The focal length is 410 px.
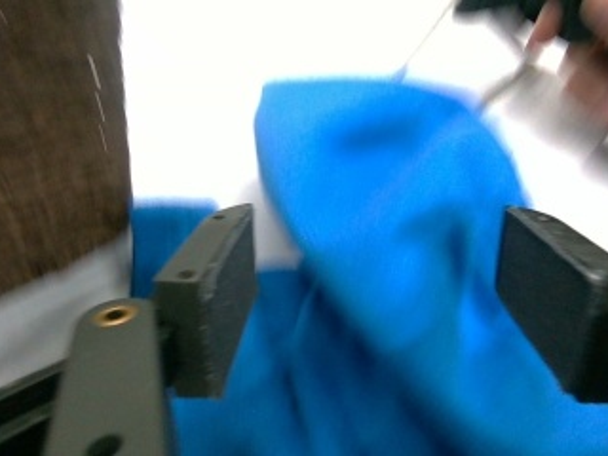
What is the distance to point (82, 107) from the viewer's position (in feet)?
0.378

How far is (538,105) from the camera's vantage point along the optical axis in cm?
34.0

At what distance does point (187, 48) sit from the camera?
0.900 ft

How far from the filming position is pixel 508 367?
0.553 ft

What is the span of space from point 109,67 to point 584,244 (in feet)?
0.403

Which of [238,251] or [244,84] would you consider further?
[244,84]

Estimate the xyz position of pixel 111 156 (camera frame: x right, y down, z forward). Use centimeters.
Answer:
(-6.0, -2.2, 13.3)

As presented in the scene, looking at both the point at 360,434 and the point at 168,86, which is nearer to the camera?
the point at 360,434

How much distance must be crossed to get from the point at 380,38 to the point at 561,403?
31.3 centimetres

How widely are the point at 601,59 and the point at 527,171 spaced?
0.078m

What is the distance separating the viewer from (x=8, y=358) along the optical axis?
0.136 m

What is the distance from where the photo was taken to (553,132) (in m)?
0.315

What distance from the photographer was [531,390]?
16.5 centimetres

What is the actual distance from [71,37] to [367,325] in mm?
127

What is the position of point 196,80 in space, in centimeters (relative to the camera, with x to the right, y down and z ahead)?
(-6.5, -8.9, 25.4)

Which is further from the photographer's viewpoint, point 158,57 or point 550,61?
point 550,61

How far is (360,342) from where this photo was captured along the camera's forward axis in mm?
161
